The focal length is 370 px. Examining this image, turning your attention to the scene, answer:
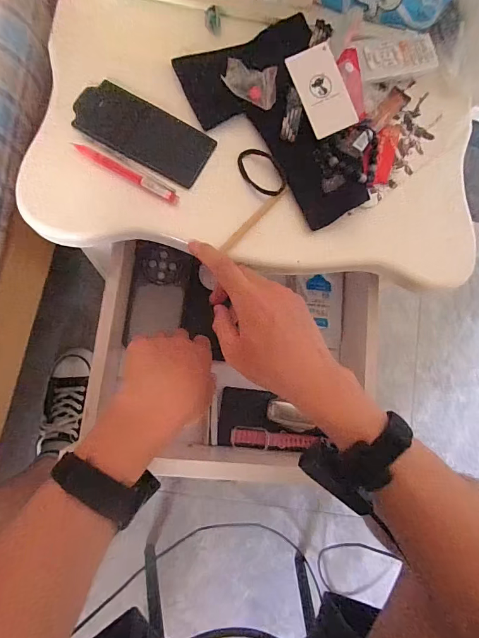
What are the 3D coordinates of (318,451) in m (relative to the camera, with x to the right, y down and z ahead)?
(0.073, 0.123, 0.336)

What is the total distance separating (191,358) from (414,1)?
503 millimetres

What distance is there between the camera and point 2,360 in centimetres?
53.0

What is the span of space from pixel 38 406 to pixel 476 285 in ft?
3.69

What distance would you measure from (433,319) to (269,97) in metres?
0.78

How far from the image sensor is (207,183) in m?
0.40

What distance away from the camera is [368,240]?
412 millimetres

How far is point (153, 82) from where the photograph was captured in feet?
1.33

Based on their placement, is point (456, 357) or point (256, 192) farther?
point (456, 357)

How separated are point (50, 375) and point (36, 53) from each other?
564 millimetres

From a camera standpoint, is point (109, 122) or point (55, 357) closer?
point (109, 122)

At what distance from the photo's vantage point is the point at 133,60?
1.332 ft

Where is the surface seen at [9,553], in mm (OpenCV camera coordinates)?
(-143, 145, 227)

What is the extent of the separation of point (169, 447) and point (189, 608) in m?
0.53

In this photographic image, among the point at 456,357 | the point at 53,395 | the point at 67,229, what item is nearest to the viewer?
the point at 67,229

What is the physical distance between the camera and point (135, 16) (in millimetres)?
411

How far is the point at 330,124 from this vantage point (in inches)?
15.38

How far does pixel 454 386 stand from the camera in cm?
93.1

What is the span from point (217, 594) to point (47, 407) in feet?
1.74

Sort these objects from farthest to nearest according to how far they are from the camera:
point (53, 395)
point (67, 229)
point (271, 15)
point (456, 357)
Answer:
point (456, 357), point (53, 395), point (271, 15), point (67, 229)

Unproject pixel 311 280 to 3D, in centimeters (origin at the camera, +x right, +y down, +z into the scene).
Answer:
(10.7, -5.7, 53.7)

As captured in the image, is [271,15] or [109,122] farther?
[271,15]

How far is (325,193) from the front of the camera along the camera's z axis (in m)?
0.40
